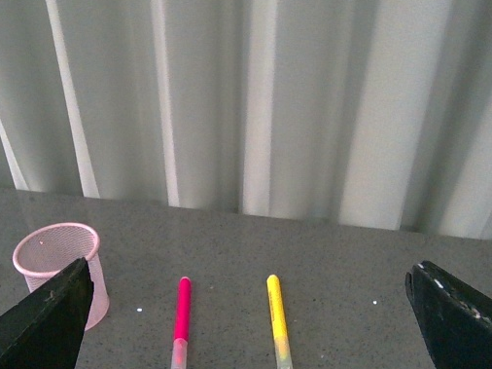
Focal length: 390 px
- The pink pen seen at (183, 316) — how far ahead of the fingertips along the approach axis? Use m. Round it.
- 0.24 m from the fingertips.
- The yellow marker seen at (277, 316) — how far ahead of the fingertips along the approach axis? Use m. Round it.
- 0.24 m from the fingertips.
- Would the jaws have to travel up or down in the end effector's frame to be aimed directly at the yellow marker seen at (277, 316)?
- It's down in the gripper's frame.
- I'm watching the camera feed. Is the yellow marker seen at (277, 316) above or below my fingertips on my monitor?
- The yellow marker seen at (277, 316) appears below the fingertips in the picture.
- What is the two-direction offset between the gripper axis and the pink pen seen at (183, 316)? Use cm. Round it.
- The gripper should go 4 cm left and 29 cm down.
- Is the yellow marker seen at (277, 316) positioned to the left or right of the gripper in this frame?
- Going by the photo, right.
